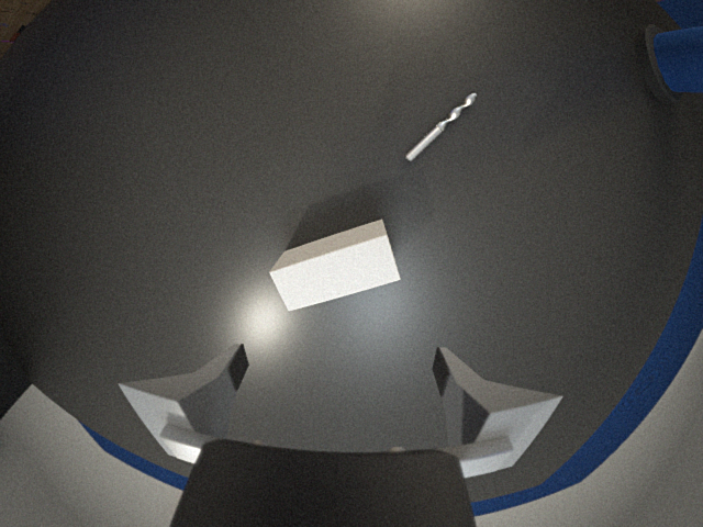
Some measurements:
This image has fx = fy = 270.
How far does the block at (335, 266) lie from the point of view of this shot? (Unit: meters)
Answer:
0.162 m or so.
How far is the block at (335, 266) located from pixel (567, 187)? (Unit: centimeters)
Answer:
19.7 cm or so.
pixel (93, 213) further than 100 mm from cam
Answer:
yes
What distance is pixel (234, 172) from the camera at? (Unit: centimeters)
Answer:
The depth is 17.9 cm.
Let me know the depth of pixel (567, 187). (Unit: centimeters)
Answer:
17.0 cm.
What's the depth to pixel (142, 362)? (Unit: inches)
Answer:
10.6 in from the camera.
